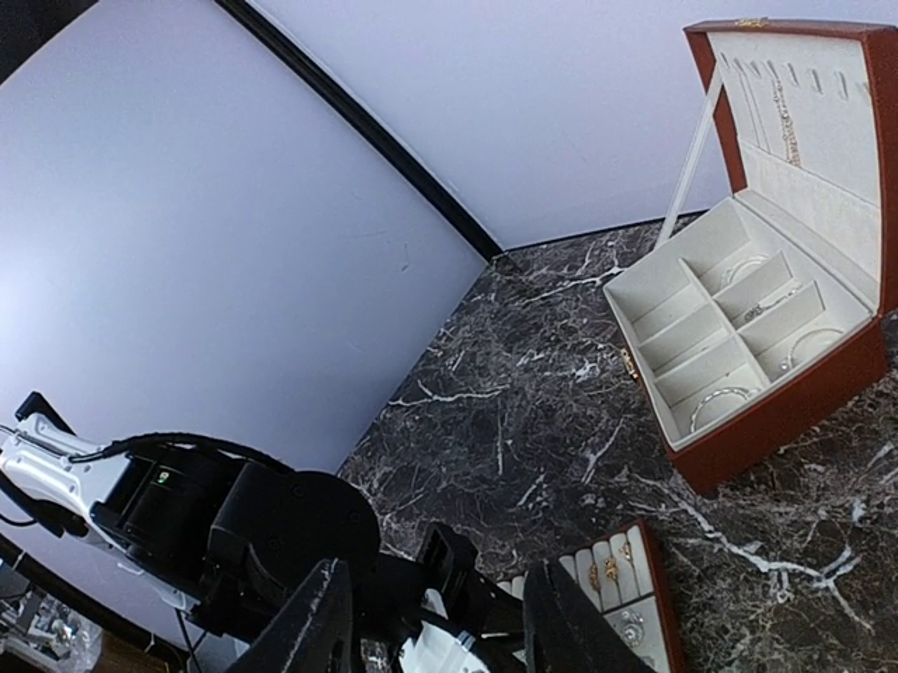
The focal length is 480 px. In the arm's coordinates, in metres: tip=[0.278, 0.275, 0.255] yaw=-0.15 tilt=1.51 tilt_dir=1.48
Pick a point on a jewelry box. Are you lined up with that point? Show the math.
Jewelry box: at (818, 146)
Where the gripper would land if lowered straight down: below the image
Offset right in the image ≈ 0.249 m
Offset up in the image ≈ 0.217 m
Image right, in the arm's axes = (cos(yaw), sin(yaw)) = (cos(-0.15), sin(-0.15)) = (0.989, -0.149)
Image up, in the arm's axes = (-sin(yaw), cos(yaw)) = (0.149, 0.989)
Move = offset right × image right + offset up × image up = 0.249 × (0.989, -0.149) + 0.217 × (0.149, 0.989) = (0.279, 0.178) m
Target = tip + move = (0.278, 0.275) + (0.279, 0.178) = (0.557, 0.453) m
Distance to move = √(0.279² + 0.178²) = 0.331 m
Lined up (within 0.02 m)? 0.331 ≥ 0.02, so no
